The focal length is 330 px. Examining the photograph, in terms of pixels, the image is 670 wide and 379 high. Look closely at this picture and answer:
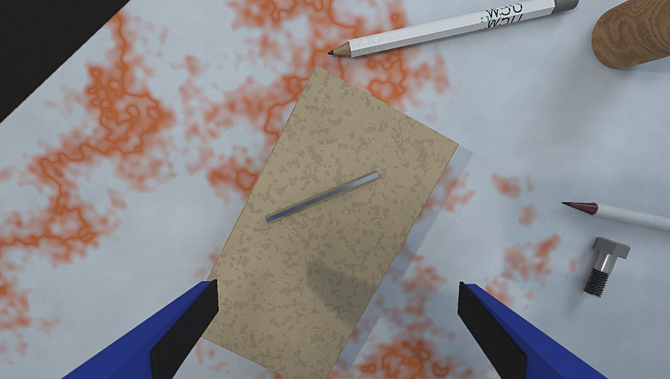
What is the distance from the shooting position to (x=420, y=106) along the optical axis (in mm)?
203

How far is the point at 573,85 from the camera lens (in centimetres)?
20.3

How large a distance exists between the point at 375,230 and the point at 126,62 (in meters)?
0.178

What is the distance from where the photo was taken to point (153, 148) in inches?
7.98

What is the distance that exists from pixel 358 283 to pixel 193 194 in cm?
11.6

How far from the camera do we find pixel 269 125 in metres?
0.202

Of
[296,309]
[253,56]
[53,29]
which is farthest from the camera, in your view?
[53,29]

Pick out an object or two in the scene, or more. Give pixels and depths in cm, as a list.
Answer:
- cylinder [633, 33]: 17.2 cm
- pencil [453, 26]: 18.8 cm
- pen [622, 215]: 20.4 cm
- bolt [604, 264]: 20.5 cm
- box [329, 243]: 17.3 cm

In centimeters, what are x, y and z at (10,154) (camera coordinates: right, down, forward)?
(-19.9, -2.2, 20.2)

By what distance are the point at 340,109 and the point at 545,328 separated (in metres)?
0.201

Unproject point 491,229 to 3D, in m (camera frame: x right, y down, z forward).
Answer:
(0.102, 0.026, 0.212)

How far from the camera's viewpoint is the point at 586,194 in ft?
0.692

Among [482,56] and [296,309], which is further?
[482,56]

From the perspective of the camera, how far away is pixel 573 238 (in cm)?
21.4

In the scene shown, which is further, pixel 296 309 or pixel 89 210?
pixel 89 210

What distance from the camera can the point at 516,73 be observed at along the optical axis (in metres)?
0.201

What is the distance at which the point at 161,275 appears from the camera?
0.212 meters

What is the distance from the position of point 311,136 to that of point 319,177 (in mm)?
21
